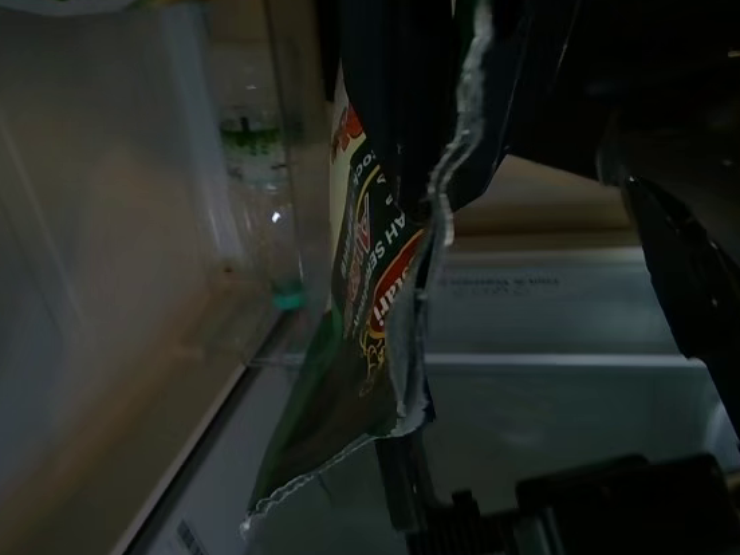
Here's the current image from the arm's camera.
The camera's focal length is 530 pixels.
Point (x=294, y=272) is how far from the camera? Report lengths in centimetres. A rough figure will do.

The camera is 48 centimetres from point (x=294, y=272).

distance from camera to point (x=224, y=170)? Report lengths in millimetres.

Maybe 438 millimetres.

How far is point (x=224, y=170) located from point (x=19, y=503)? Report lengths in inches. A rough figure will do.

They're about 10 inches apart.

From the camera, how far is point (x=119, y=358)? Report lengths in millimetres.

Its depth is about 359 millimetres.

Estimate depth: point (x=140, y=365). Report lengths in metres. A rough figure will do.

Roughly 0.38 metres.

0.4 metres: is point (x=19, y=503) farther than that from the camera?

no

